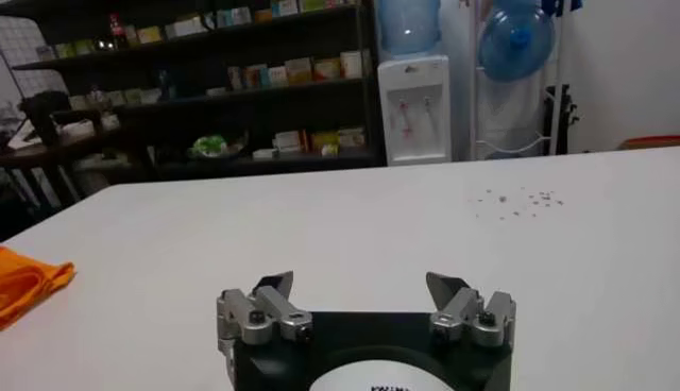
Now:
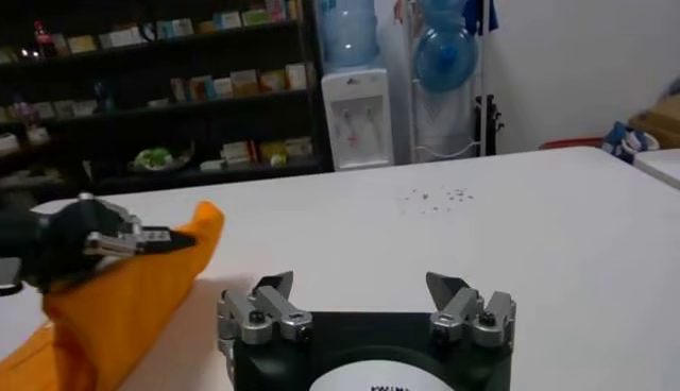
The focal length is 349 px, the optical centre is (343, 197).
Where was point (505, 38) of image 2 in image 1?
[587, 20]
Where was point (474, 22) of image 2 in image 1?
[552, 2]
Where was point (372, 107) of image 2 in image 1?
[430, 97]
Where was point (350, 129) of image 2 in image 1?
[405, 120]
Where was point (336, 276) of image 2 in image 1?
[400, 289]
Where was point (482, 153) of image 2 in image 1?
[552, 150]
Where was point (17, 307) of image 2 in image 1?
[73, 290]
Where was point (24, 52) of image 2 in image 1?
[101, 44]
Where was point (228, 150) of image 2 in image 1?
[281, 139]
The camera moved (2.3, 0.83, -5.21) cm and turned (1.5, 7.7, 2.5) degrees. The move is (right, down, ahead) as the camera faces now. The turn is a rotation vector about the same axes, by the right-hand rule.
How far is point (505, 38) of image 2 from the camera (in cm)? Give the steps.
Match in image 1: (587, 20)
Lens distortion: small
Without the rotation = (587, 20) rotated by (-1.5, -7.7, -2.5) degrees = (514, 36)
Parallax in x = 514 - 505 = 9 px, too small to triangulate
Estimated depth ≈ 174.4 cm
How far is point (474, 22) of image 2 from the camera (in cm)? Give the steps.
Match in image 1: (552, 2)
Lens distortion: small
Without the rotation = (552, 2) rotated by (-1.5, -7.7, -2.5) degrees = (483, 19)
Parallax in x = 483 - 474 = 9 px, too small to triangulate
Estimated depth ≈ 146.3 cm
